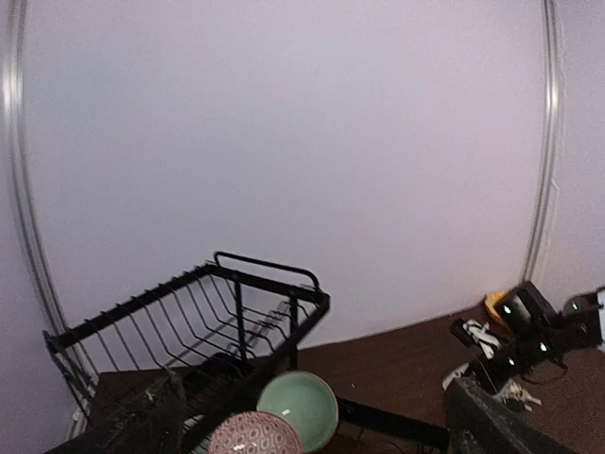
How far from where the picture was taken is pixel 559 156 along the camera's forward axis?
26.90 inches

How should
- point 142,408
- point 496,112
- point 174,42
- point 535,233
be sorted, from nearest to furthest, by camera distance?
point 142,408 < point 174,42 < point 496,112 < point 535,233

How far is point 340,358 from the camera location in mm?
617

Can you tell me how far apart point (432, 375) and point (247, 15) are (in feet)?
2.421

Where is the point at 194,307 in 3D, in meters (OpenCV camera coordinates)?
(-0.219, 0.133, 0.558)

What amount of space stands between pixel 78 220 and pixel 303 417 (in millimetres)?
486

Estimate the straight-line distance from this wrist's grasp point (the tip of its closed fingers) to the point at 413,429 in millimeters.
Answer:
402

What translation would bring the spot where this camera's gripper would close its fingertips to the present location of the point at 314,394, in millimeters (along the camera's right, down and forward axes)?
(3, 167, 311)

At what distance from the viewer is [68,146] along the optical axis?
0.412 m

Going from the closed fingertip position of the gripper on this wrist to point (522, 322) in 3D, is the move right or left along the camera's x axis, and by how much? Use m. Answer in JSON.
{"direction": "right", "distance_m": 0.307}

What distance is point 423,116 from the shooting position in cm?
58.9

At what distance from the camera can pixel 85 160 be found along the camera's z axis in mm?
429

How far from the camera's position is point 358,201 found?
60.1 centimetres

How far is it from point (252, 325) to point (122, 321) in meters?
0.259

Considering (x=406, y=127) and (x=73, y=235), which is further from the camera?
(x=406, y=127)

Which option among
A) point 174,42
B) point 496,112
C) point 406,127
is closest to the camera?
point 174,42

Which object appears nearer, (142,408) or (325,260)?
(142,408)

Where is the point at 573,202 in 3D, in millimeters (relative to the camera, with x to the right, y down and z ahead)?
(711, -91, 660)

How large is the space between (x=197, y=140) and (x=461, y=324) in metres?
0.540

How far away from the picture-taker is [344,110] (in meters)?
0.541

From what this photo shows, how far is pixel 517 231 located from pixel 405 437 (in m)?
0.660

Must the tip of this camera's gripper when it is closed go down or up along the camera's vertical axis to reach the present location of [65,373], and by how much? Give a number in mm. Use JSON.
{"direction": "down", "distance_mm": 75}

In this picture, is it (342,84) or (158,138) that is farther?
(342,84)

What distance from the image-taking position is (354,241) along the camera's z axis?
62.2 cm

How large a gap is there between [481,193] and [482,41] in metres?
0.369

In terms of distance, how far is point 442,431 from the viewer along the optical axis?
359 millimetres

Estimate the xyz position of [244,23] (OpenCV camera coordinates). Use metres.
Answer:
(-0.113, -0.357, 0.444)
